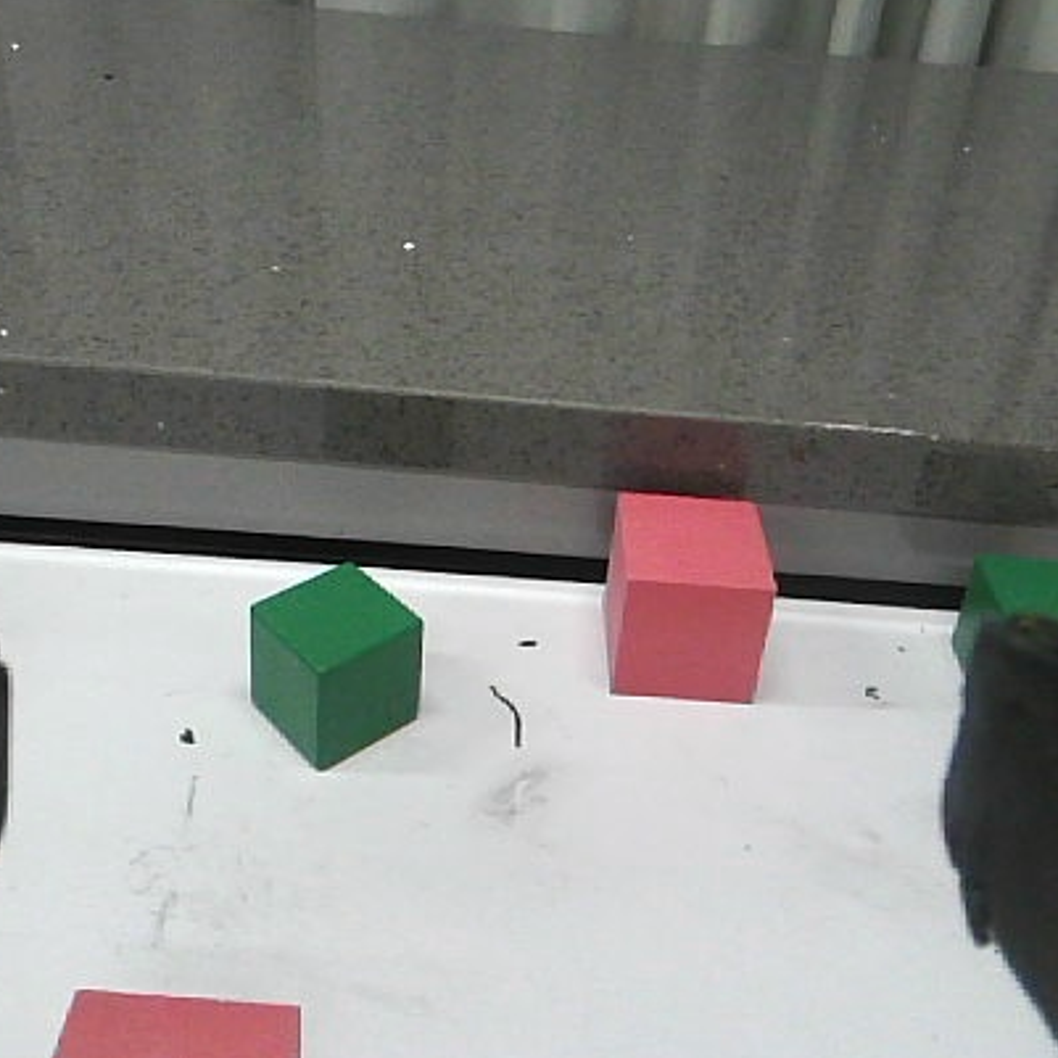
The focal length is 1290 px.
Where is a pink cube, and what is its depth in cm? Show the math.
Position in the image: (687, 602)
Endpoints: (682, 698), (697, 498)
Span in the image = sqrt((697 - 682)^2 + (698 - 498)^2) = 201 px
Physical span ≈ 8.2 cm
Depth = focal length * physical span / span in the image = 1290 * 8.2 / 201 = 52.6 cm
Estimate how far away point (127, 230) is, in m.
0.661
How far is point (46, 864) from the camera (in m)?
0.437
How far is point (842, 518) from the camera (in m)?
0.573
